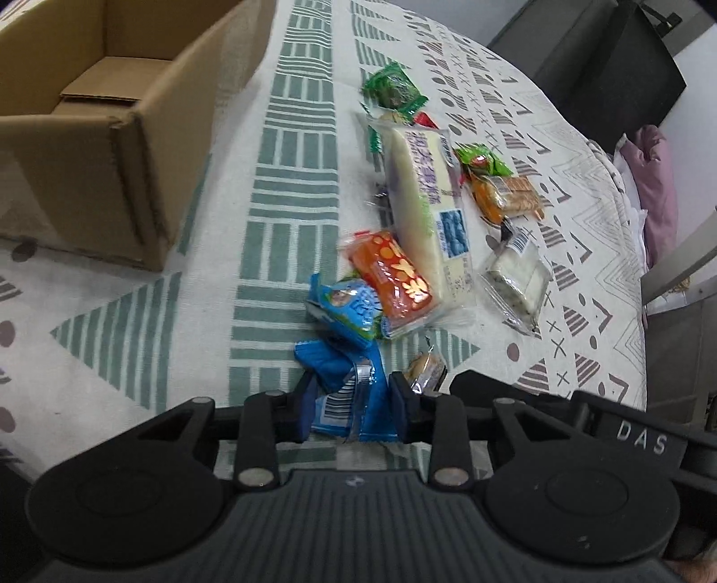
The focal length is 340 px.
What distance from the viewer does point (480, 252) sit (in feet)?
0.80

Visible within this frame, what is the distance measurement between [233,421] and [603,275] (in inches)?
16.30

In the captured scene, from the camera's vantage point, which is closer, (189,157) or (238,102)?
(189,157)

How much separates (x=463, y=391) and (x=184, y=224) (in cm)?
16.5

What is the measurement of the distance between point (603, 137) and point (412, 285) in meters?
0.73

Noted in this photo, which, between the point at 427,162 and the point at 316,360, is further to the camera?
the point at 427,162

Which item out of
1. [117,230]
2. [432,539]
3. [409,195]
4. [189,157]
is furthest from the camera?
[409,195]

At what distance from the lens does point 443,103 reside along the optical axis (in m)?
0.32

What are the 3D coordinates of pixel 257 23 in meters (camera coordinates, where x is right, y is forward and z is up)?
(-0.057, 0.142, 0.164)

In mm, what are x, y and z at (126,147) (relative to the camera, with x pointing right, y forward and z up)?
(-62, 69, 42)

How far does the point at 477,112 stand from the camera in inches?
13.63

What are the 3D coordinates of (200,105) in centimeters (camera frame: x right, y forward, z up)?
(-6.3, 11.0, 8.0)

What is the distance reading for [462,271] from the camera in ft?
0.65

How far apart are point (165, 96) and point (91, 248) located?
0.08 meters

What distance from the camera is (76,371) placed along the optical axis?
11.4cm

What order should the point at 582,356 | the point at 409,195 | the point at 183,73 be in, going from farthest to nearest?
the point at 582,356 > the point at 409,195 > the point at 183,73

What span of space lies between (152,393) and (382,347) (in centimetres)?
12.1

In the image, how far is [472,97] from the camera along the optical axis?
357 mm

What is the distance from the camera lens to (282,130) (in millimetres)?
215

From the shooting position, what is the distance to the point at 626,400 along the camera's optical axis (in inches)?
10.11

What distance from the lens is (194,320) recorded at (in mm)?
148

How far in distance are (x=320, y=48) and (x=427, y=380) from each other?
0.34 m
